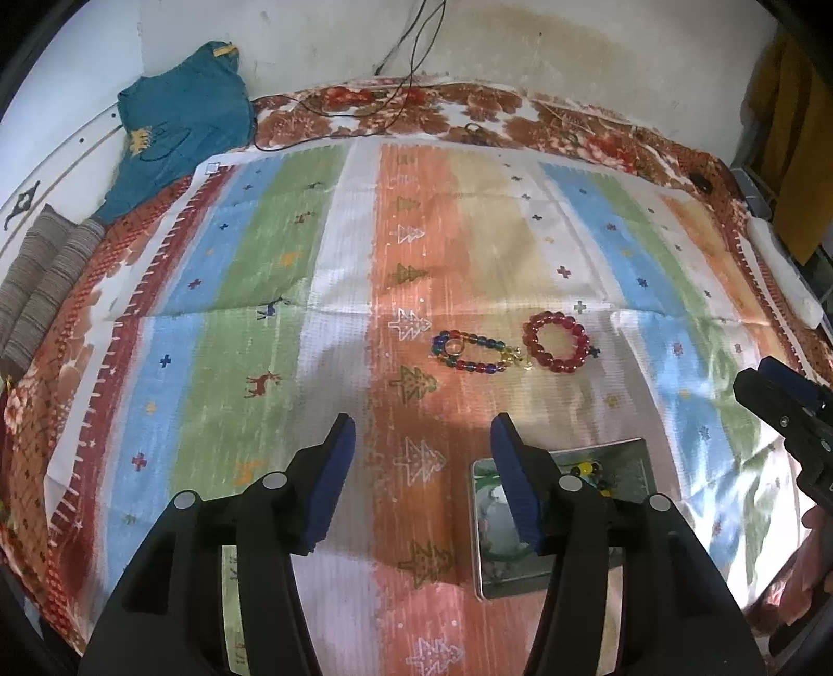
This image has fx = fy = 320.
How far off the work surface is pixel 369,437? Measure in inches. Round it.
0

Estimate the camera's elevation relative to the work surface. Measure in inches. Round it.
10

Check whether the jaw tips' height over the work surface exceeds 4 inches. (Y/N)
Y.

